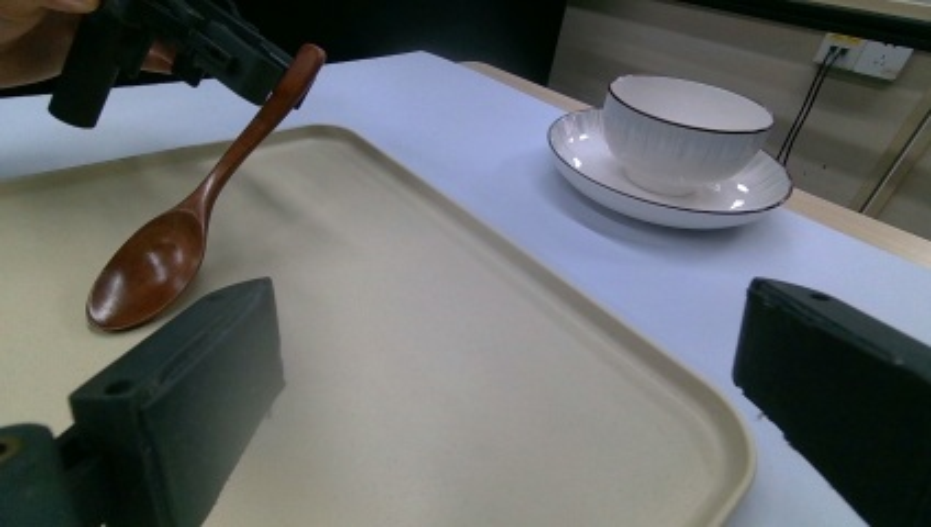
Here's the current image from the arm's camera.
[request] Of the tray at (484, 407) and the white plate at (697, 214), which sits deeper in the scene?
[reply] The white plate is further away.
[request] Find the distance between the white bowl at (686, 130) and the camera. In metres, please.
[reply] Somewhere near 0.297 m.
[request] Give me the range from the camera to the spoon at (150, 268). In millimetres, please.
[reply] Somewhere near 231 mm.
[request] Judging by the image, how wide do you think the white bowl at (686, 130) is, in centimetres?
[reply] Around 9.8 cm, I'd say.
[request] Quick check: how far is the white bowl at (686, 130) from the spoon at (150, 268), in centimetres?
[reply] Somewhere around 31.2 cm.
